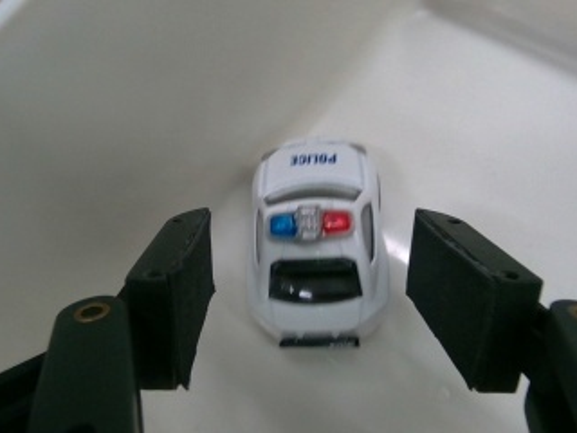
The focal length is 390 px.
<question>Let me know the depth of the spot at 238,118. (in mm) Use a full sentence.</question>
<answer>Relative to the camera, the spot at 238,118 sits at a depth of 119 mm.</answer>
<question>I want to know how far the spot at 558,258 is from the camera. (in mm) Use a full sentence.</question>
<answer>Measured from the camera, the spot at 558,258 is 126 mm away.</answer>
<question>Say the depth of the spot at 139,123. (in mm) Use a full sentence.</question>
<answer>From where the picture was taken, the spot at 139,123 is about 90 mm away.</answer>
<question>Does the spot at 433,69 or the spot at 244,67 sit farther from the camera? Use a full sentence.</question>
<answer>As for the spot at 433,69 and the spot at 244,67, the farther away is the spot at 433,69.</answer>
